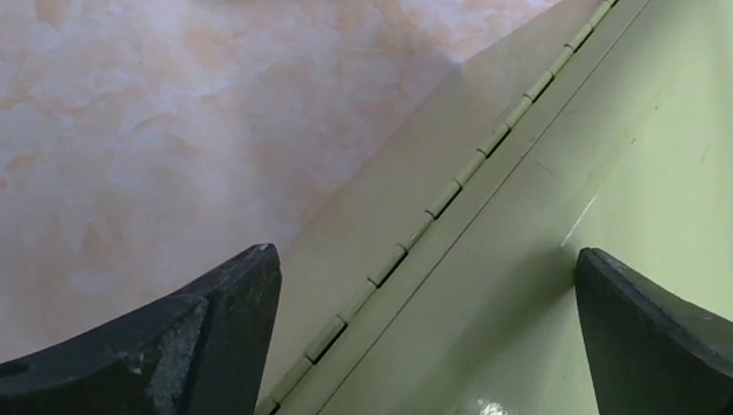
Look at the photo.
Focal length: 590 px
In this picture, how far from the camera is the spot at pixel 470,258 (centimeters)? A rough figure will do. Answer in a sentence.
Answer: Along the camera's viewing axis, the spot at pixel 470,258 is 14 centimeters out.
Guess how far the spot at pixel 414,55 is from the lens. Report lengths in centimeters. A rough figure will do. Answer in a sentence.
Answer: The estimated depth of the spot at pixel 414,55 from the camera is 36 centimeters.
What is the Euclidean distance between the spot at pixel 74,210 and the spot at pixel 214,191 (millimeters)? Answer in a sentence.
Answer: A string stretched from the spot at pixel 74,210 to the spot at pixel 214,191 would measure 65 millimeters.
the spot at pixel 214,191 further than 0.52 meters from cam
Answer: no
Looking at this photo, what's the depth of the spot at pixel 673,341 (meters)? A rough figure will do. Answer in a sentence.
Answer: From the lens, the spot at pixel 673,341 is about 0.09 meters away.
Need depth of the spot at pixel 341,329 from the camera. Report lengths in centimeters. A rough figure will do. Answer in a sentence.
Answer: The depth of the spot at pixel 341,329 is 15 centimeters.
